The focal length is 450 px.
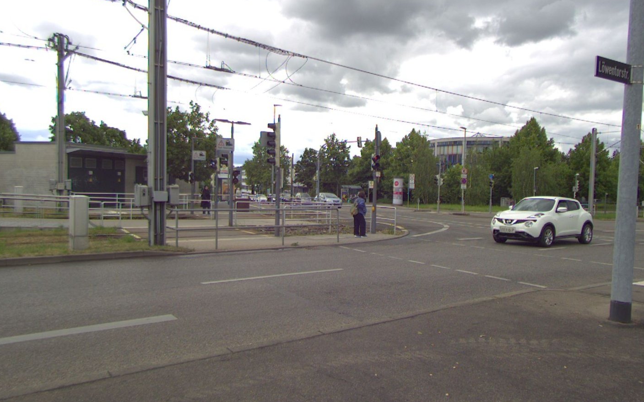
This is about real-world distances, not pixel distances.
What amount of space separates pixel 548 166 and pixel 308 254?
5704cm

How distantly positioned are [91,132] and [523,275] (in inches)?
2000

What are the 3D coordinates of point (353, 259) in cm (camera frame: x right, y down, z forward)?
(67, 123, 987)

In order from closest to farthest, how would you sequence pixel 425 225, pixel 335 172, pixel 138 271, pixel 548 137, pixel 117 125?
1. pixel 138 271
2. pixel 425 225
3. pixel 117 125
4. pixel 548 137
5. pixel 335 172

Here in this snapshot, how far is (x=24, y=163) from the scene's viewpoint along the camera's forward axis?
26.5 m

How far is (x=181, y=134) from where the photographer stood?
30.2 metres

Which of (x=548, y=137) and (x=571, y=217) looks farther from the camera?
(x=548, y=137)

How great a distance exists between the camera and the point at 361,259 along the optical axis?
32.5 feet

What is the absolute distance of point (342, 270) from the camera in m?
8.42

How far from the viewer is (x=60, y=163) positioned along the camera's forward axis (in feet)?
70.8

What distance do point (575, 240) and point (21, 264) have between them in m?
15.7

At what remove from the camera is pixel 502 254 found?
11.5 m

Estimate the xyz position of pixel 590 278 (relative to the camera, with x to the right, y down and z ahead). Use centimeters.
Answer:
(486, 134, 845)

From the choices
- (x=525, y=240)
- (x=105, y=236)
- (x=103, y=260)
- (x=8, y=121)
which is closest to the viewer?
(x=103, y=260)

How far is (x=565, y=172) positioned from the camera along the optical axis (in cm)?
7025

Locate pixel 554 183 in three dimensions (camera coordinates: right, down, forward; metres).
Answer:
(29.32, -2.16, 58.61)

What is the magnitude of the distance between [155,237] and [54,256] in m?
2.58

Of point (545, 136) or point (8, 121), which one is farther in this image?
point (545, 136)

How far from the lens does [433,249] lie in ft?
39.5

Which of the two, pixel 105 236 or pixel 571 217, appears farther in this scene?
pixel 571 217

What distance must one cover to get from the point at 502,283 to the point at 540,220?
8.06 m

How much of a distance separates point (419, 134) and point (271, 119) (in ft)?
167

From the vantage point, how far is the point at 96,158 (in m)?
28.6
